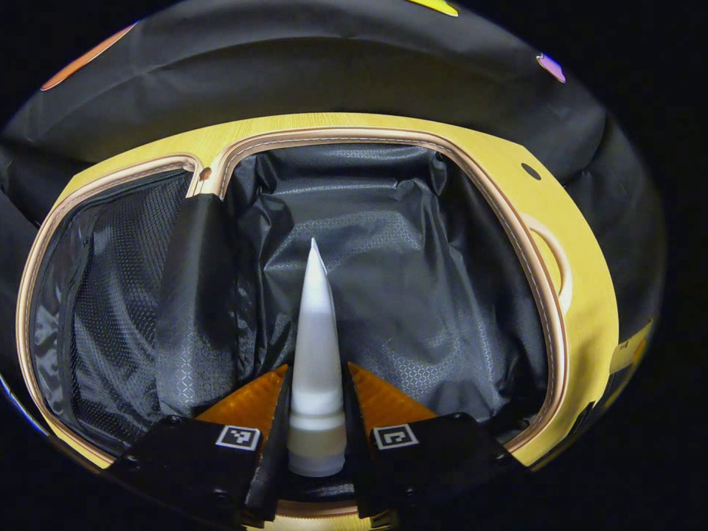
Q1. Which of pixel <405, 419> and pixel <376, 276> is the camera farther from?
A1. pixel <376, 276>

Q2. What's the camera depth reading for pixel <299, 102> (centimetres)?
A2. 28.9 centimeters

Q3. For this image, determine the depth of pixel <332, 235>. Answer in centimetres.
A3. 19.2 centimeters

Q4. Which is closer to where the photo was taken from, pixel <300, 234> or pixel <290, 405>?
A4. pixel <290, 405>

Q5. Checking: how far is pixel <245, 137> from my camera right now (centimetres)?
A5. 15.3 centimeters

